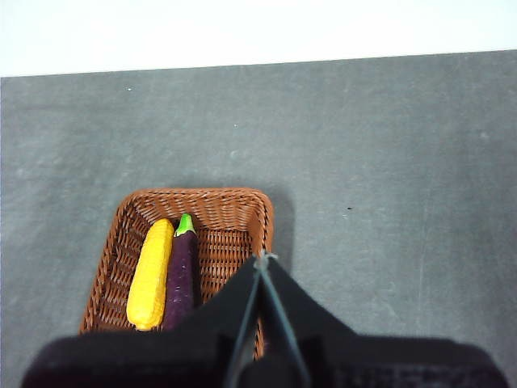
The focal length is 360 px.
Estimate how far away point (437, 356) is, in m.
0.055
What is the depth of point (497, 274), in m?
0.417
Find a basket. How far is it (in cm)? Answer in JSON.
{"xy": [130, 234], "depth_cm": 44.3}
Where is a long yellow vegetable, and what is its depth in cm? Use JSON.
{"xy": [151, 276], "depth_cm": 41.2}
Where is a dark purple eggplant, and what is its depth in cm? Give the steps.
Pixel: (182, 276)
Edge pixels: (167, 272), (198, 276)
Apparent span = √((198 − 167)² + (276 − 272)²) = 31 px
Actual span ≈ 3.7 cm
Distance = focal length × actual span / apparent span = 360 × 3.7 / 31 = 43.0 cm
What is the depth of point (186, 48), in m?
0.611
